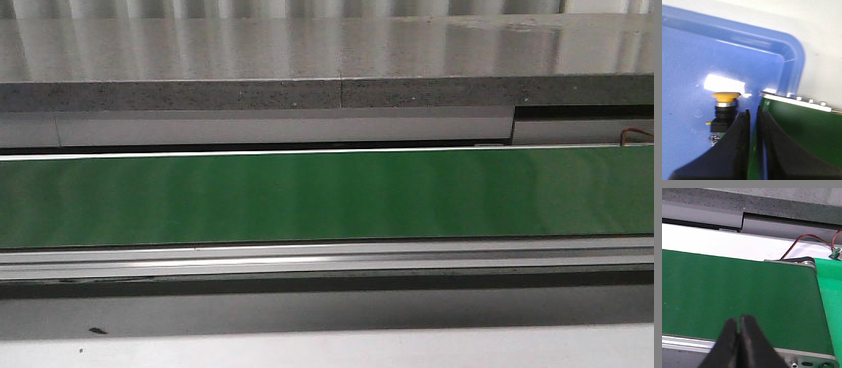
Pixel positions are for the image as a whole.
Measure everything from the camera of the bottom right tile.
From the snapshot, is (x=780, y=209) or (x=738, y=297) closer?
(x=738, y=297)

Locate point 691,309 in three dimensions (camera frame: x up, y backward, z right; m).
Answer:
(-0.037, -0.331, -0.071)

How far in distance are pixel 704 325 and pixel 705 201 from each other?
302mm

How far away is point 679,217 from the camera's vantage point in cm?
57.6

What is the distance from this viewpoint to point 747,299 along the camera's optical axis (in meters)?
0.36

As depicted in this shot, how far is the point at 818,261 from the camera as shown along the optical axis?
1.625 ft

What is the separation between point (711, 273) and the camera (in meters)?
0.38

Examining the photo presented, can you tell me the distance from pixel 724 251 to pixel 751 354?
0.46m

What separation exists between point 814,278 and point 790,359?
0.14m

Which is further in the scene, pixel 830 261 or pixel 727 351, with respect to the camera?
pixel 830 261

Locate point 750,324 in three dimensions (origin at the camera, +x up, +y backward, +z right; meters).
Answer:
(-0.017, -0.105, -0.001)

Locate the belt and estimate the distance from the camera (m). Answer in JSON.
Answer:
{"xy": [670, 286], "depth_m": 0.355}

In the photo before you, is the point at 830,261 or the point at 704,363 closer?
the point at 704,363

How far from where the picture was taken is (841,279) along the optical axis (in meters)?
0.50

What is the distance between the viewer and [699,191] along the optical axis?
525mm

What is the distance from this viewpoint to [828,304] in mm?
460

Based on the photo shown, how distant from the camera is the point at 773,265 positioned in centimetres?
41.3

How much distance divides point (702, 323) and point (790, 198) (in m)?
0.32
